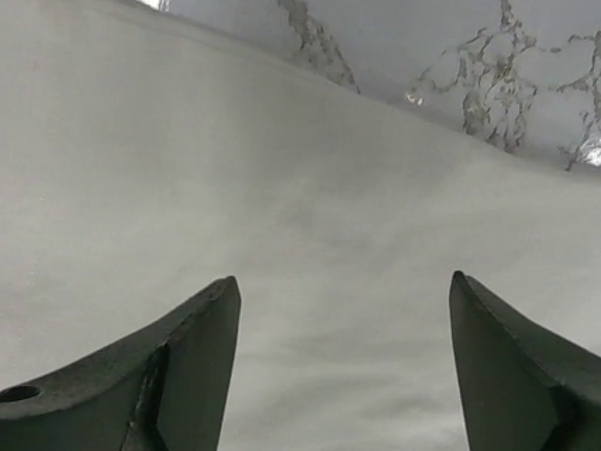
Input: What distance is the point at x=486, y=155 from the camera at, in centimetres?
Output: 17.0 cm
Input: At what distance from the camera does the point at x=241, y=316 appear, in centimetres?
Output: 19.9 cm
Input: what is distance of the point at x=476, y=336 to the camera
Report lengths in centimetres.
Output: 11.7 cm
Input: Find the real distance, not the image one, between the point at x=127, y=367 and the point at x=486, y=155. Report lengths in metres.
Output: 0.126 m
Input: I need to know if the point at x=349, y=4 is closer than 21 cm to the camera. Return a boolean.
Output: True
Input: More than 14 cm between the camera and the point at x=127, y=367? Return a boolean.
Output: False
